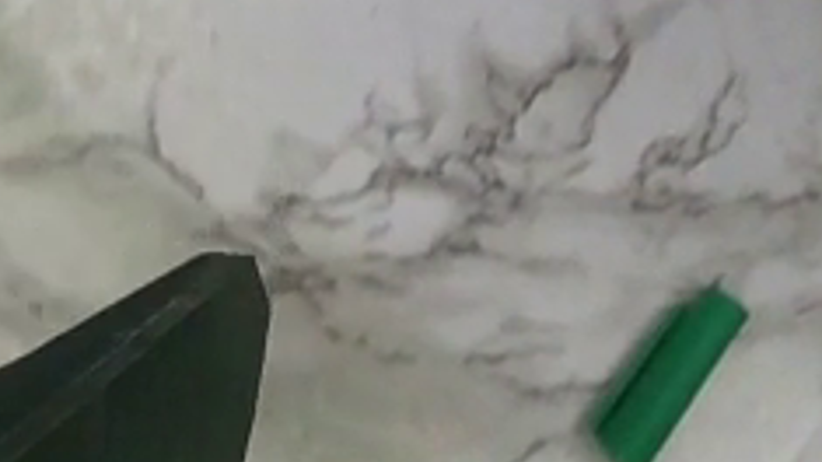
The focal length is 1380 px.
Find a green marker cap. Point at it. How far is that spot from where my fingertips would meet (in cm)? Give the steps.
Where the fingertips would meet: at (552, 305), depth ≈ 14.9 cm
Green marker cap: at (659, 379), depth ≈ 27.8 cm
Forward = object depth - fingertip depth = 27.8 - 14.9 = 12.9 cm
Right of the fingertips ≈ 1.6 cm
Down from the fingertips ≈ 3.1 cm
Distance = √(forward² + right² + down²) = √(12.9² + 1.6² + 3.1²) = 13.4 cm
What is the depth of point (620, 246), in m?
0.28
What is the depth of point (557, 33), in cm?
28.1
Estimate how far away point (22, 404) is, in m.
0.10
